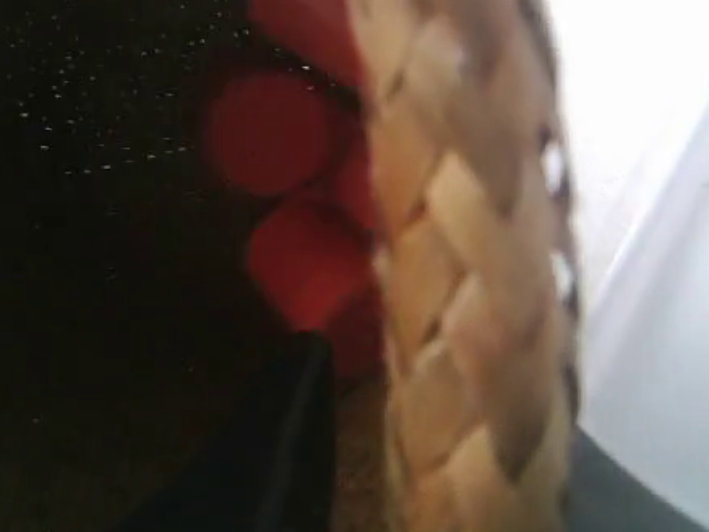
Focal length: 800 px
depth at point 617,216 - 389mm
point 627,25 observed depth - 429mm
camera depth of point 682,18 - 424mm
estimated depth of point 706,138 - 397mm
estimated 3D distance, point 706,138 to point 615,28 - 82mm
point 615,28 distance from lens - 429mm
